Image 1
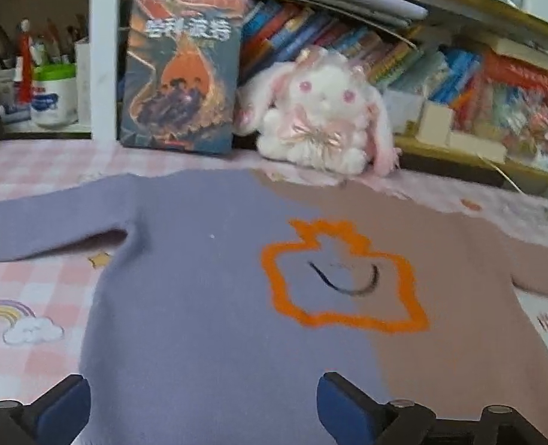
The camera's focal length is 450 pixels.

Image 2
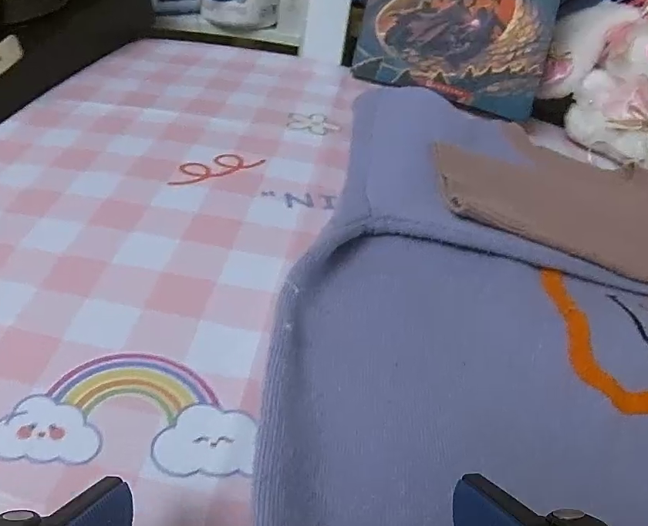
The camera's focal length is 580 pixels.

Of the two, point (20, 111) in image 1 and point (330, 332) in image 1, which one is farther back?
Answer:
It's point (20, 111) in image 1.
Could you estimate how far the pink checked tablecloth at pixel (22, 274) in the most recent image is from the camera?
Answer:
Depth: 242mm.
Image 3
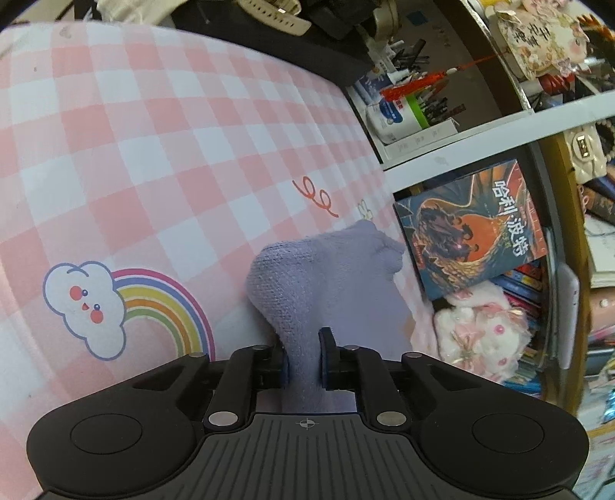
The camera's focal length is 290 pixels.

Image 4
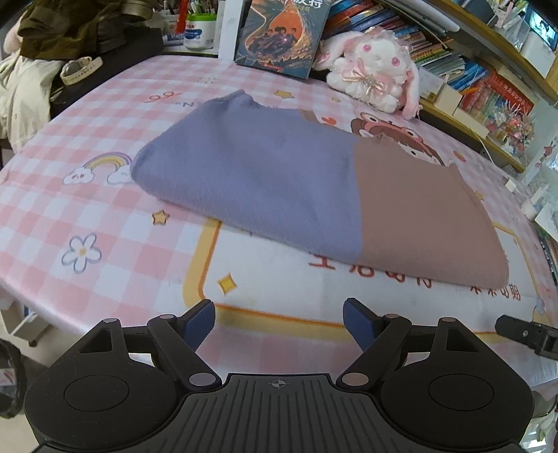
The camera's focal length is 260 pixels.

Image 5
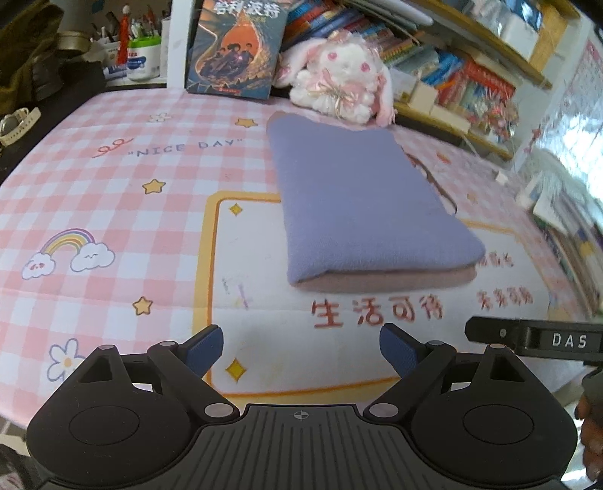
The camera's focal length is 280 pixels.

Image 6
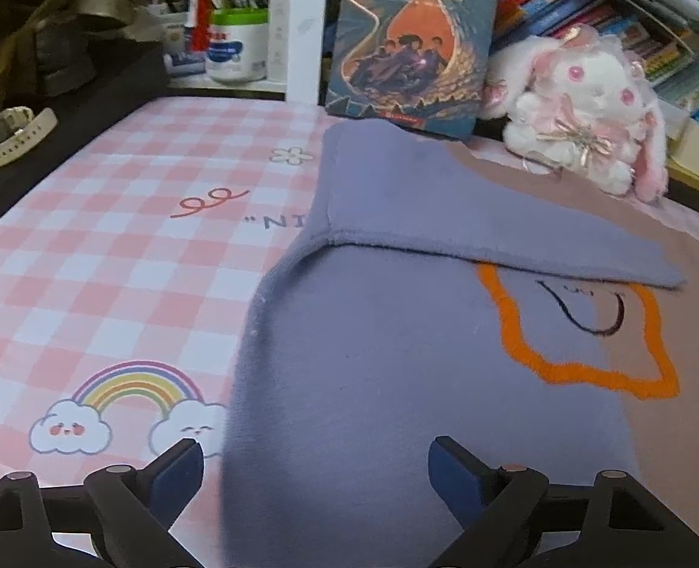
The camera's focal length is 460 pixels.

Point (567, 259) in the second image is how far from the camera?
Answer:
292mm or so.
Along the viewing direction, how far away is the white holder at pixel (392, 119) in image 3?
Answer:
It's about 455mm away.
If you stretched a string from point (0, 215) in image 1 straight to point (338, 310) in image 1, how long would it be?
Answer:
Close to 339mm.
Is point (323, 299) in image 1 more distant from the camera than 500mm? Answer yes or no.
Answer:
No
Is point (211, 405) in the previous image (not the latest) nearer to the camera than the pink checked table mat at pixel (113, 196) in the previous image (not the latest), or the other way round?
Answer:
Point (211, 405) in the previous image (not the latest).
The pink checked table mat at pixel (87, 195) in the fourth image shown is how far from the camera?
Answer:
The depth is 200mm.
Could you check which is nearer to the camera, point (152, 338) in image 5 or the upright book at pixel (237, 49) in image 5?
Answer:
Pretty sure it's point (152, 338) in image 5.
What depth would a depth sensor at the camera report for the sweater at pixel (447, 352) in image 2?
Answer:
I'd say 236mm.
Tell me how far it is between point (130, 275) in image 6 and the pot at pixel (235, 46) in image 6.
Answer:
About 410mm, straight-line.
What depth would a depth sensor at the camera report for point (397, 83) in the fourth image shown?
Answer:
I'd estimate 407mm.
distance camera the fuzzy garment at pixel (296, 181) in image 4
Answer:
Estimated at 226mm.
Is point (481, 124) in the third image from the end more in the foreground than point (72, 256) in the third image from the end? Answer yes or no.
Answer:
No
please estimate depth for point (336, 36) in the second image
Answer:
About 517mm.
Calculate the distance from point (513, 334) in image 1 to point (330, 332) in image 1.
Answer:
Somewhere around 174mm.
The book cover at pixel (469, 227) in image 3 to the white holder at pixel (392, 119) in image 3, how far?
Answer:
About 234mm.
